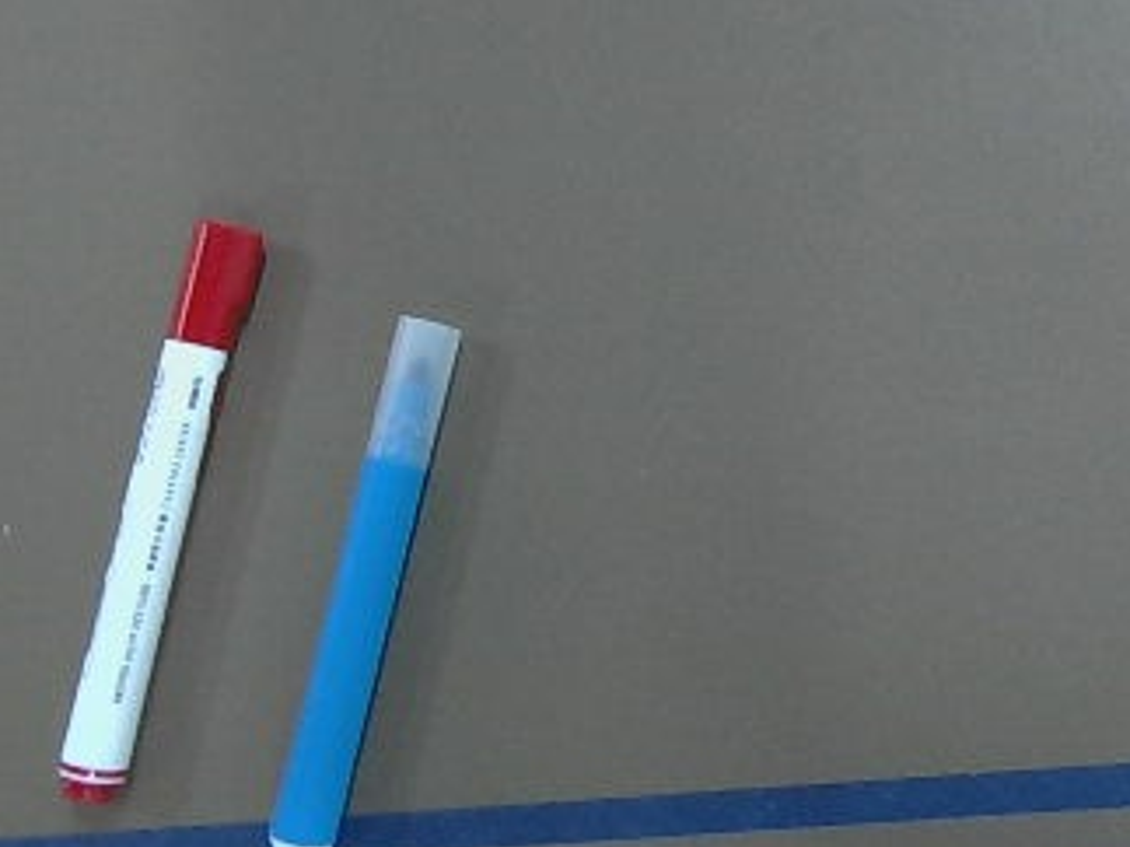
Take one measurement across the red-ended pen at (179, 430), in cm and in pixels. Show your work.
Physical size ~ 14.3 cm
Edge pixels: (81, 800), (234, 225)
Size in the image = sqrt((234 - 81)**2 + (800 - 225)**2) = 595 px
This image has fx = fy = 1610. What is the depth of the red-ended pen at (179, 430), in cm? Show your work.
Depth = focal length * physical size / size in the image = 1610 * 14.3 / 595 = 38.7 cm
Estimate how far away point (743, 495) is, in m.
0.389
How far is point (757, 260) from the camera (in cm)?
39.4
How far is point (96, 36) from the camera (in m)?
0.418
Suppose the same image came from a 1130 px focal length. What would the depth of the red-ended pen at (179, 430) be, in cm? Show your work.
Depth = focal length * physical size / size in the image = 1130 * 14.3 / 595 = 27.2 cm
